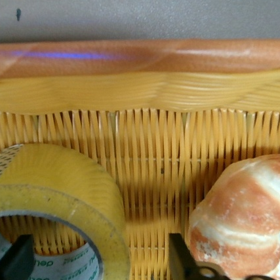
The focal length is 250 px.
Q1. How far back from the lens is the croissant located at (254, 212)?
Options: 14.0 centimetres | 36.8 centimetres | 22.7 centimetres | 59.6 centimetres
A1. 14.0 centimetres

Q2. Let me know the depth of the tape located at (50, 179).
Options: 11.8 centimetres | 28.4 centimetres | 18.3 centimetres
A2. 11.8 centimetres

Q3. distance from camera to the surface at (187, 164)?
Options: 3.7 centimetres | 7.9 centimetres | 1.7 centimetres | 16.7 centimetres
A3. 16.7 centimetres

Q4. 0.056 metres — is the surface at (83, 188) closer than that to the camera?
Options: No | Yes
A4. No

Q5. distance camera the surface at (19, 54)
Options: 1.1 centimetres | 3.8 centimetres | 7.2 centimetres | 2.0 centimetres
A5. 7.2 centimetres

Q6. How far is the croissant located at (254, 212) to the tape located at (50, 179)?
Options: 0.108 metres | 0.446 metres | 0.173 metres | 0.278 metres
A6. 0.108 metres

